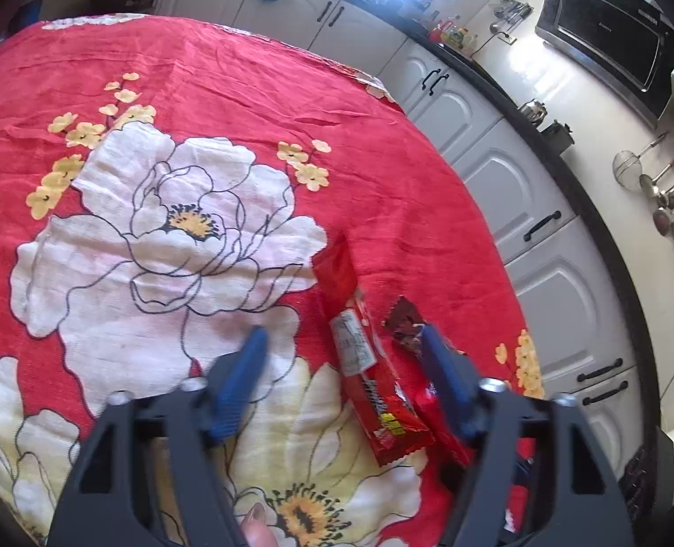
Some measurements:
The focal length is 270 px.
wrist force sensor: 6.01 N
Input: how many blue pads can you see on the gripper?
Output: there are two blue pads on the gripper.
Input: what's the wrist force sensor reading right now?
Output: 6.01 N
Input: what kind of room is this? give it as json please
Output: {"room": "kitchen"}
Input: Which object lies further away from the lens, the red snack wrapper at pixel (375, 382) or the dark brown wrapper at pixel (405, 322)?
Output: dark brown wrapper
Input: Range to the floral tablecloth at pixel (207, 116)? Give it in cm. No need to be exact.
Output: 16
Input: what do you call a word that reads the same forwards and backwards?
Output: a palindrome
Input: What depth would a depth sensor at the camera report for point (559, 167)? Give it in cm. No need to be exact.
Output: 48
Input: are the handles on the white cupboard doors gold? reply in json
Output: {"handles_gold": false, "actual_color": "black"}
